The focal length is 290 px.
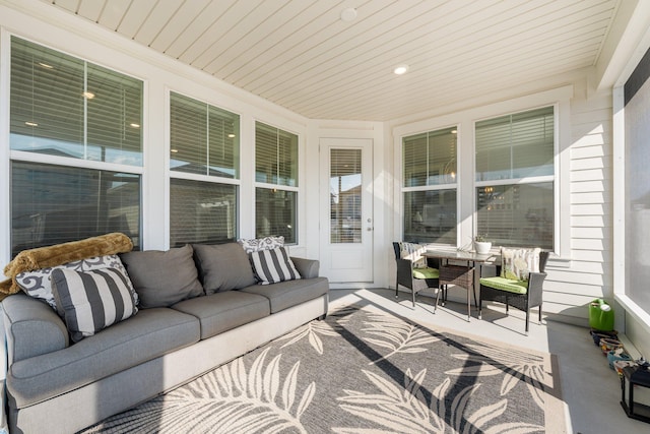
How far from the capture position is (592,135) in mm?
3123

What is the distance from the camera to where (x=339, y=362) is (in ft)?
7.81

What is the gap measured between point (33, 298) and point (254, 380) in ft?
4.94

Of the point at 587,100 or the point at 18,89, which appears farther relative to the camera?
the point at 587,100

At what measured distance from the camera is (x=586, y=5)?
2240 millimetres

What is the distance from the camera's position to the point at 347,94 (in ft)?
12.7

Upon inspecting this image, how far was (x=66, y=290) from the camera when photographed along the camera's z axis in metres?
1.76

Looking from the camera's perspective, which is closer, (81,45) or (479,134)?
(81,45)

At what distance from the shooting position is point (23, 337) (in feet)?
4.78

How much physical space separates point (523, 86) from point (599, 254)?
210 cm

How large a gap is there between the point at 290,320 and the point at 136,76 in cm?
280

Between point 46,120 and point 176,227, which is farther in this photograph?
point 176,227

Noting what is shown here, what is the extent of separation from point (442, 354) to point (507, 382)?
52 centimetres

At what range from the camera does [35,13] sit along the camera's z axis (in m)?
2.22

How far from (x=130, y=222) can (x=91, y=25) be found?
1703mm

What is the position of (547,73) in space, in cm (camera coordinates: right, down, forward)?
(252, -162, 330)

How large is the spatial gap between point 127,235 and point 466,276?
364cm

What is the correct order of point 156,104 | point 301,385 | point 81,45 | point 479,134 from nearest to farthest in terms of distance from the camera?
point 301,385, point 81,45, point 156,104, point 479,134

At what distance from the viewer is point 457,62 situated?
3.07 m

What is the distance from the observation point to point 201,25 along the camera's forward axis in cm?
252

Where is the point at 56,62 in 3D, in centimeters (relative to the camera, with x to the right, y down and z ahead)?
(-219, -126, 238)

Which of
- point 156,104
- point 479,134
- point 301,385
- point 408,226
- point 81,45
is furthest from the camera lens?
point 408,226

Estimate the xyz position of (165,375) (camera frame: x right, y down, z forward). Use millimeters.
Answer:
(-1042, 1032, 1902)
